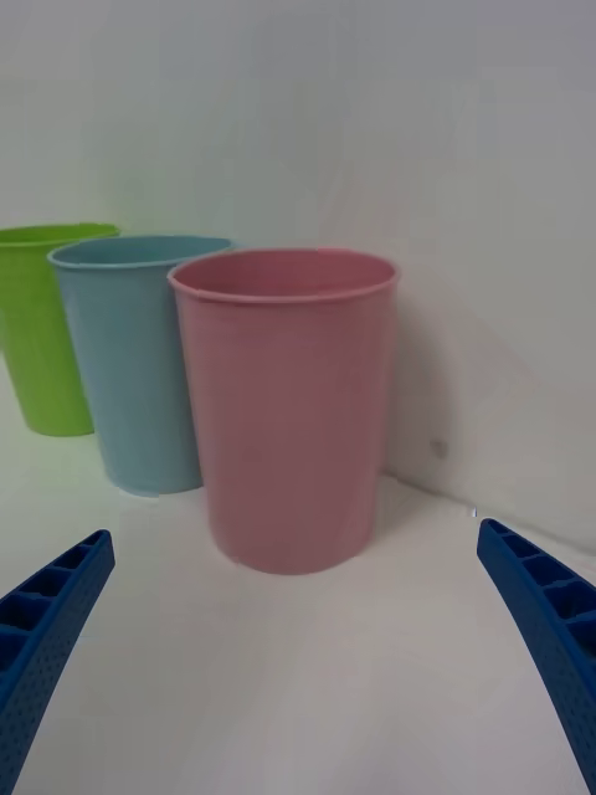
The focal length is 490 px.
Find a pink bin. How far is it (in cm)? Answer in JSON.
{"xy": [293, 422], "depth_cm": 32.1}
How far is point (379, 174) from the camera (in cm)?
39.7
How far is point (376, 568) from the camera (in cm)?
38.8
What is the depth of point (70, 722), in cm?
28.3
